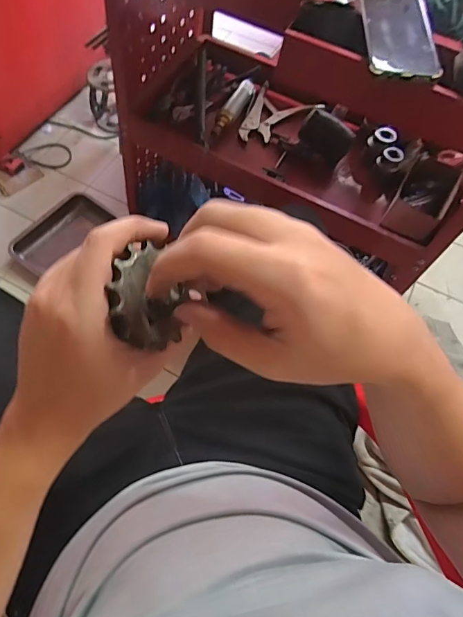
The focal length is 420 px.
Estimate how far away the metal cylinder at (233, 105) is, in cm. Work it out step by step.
Edge pixels: (253, 83), (212, 136)
Real span ≈ 14.7 cm
Apparent span = √((253 − 212)² + (136 − 83)²) = 67 px
Depth = focal length × real span ÷ apparent span = 420 × 14.7 ÷ 67 = 92.1 cm
